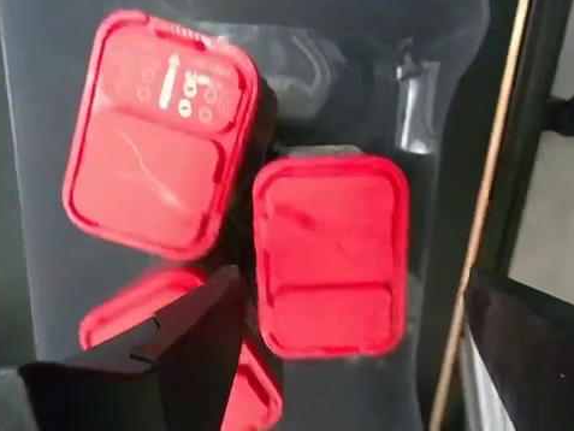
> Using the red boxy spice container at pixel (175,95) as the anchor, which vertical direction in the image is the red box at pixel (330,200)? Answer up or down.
down
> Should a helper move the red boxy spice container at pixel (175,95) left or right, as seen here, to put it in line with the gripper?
right
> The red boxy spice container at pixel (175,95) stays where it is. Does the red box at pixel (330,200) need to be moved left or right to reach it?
left
